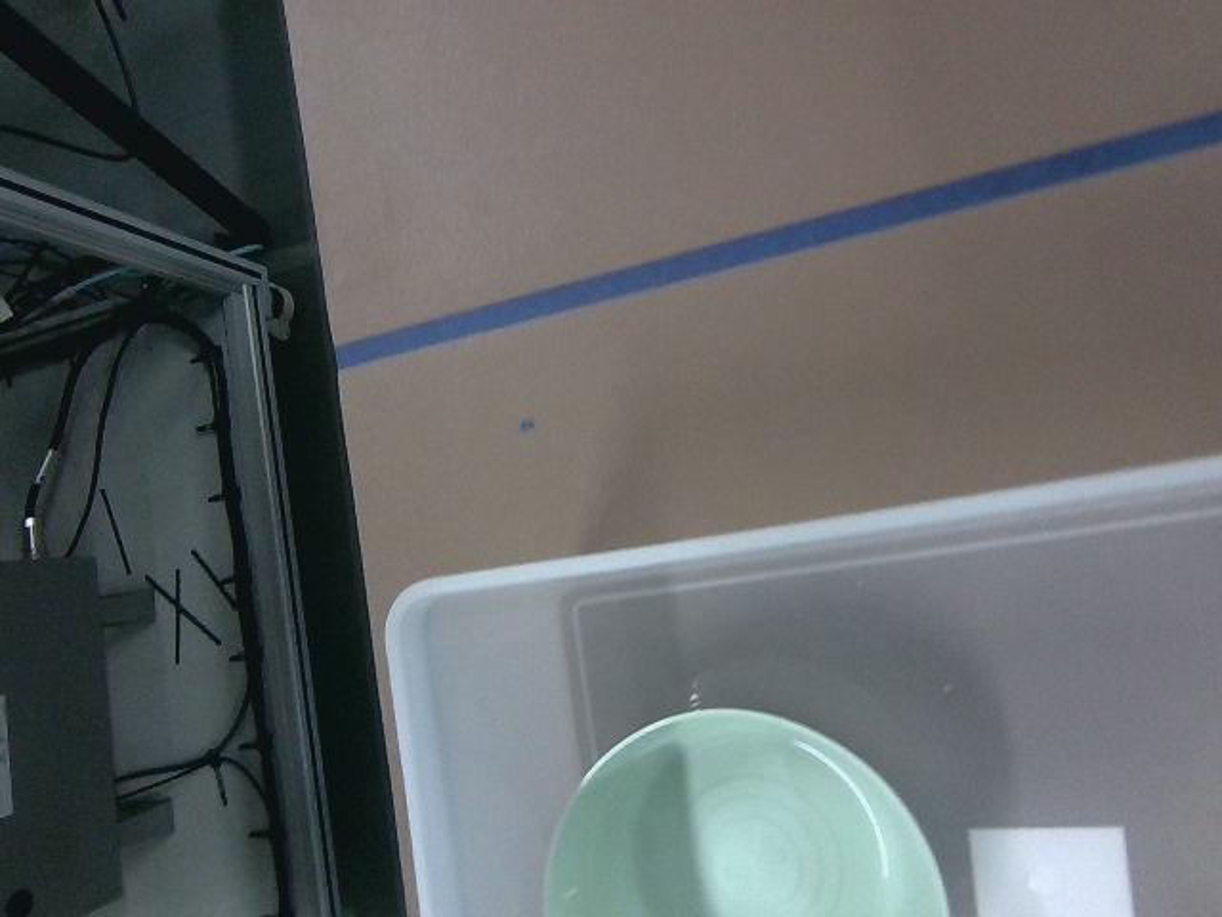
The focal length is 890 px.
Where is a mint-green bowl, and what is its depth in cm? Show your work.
Position in the image: (722, 812)
Endpoints: (566, 812), (907, 812)
Size in the image = 907 - 566 = 341 px
Actual size ≈ 11.5 cm
Depth = focal length * actual size / size in the image = 890 * 11.5 / 341 = 30.0 cm
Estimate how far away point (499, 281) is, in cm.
34.1
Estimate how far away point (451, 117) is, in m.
0.350
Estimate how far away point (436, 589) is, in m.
0.231
